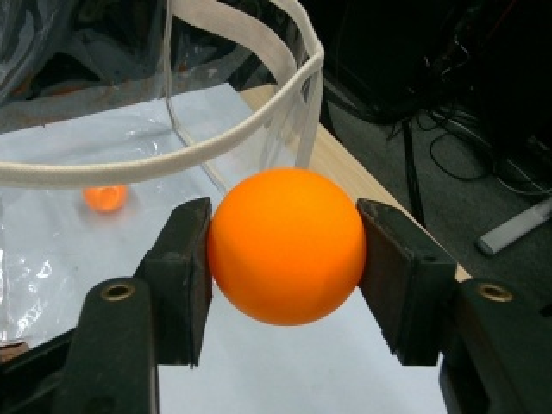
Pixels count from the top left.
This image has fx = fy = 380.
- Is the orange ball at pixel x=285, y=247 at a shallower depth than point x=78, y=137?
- yes
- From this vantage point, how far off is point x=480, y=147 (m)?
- 1.663 metres
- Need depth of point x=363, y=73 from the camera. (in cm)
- 154.1 centimetres
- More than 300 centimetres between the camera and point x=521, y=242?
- no
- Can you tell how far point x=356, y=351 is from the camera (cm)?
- 33.2 centimetres
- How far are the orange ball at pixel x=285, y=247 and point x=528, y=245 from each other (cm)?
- 160.1 centimetres
